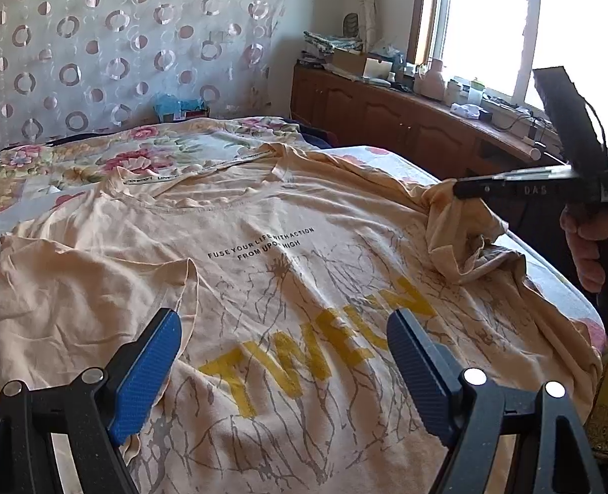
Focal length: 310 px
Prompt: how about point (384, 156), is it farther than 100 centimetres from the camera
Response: no

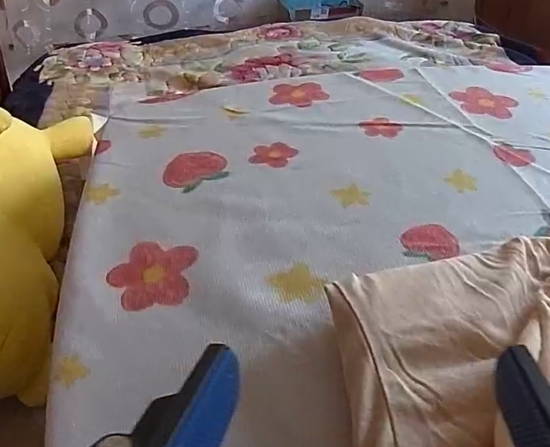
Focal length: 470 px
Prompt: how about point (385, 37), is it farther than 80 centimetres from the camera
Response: yes

